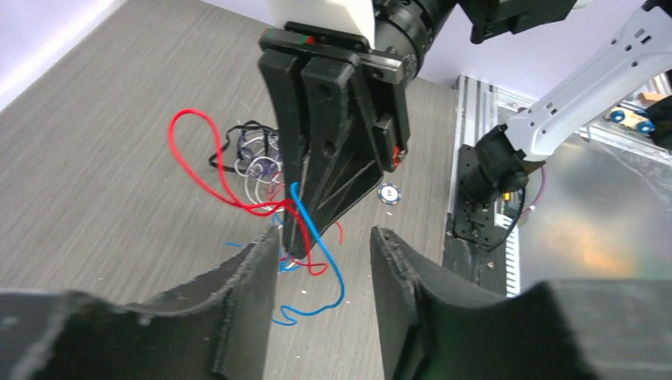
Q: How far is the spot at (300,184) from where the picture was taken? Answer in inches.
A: About 8.0 inches.
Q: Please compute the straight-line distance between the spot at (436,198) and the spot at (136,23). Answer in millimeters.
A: 655 millimeters
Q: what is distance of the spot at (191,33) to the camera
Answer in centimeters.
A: The depth is 67.0 centimeters.
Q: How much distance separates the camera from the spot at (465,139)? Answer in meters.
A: The spot at (465,139) sits about 0.676 meters away.
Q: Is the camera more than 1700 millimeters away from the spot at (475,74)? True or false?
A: false
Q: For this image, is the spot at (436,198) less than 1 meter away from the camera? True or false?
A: true
